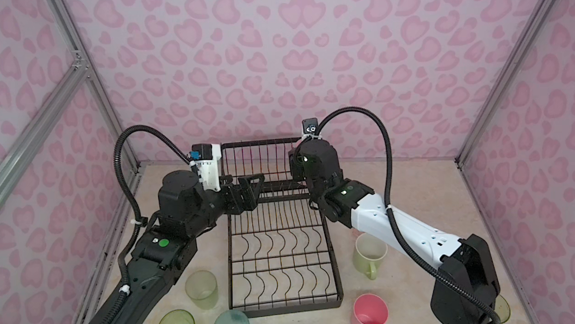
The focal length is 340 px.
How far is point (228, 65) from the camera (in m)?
0.99
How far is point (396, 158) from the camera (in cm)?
126.6
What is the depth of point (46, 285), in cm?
82.8
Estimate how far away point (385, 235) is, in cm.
58.7
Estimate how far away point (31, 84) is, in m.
0.78
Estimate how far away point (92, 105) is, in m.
1.02
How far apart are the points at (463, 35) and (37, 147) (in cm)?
108.4
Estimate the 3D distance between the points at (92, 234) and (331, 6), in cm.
92.6
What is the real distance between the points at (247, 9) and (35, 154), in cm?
60.3
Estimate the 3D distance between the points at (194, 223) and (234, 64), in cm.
57.0
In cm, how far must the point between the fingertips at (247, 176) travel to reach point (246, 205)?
9.6
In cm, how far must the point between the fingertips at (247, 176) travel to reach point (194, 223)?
18.6
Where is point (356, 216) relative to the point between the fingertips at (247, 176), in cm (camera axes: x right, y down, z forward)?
20.8, 7.6, -12.9
